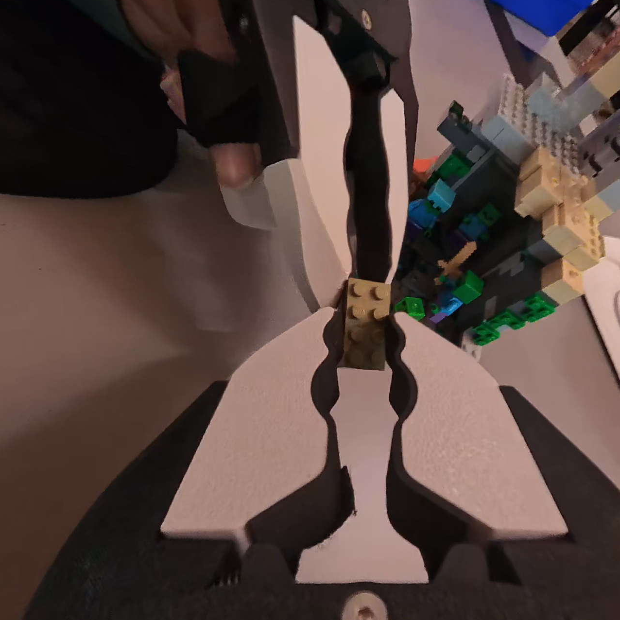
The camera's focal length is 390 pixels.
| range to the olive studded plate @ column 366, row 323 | 136 millimetres |
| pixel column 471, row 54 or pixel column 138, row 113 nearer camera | Pixel column 138, row 113 |
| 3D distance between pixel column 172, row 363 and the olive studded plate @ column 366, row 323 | 92 millimetres |
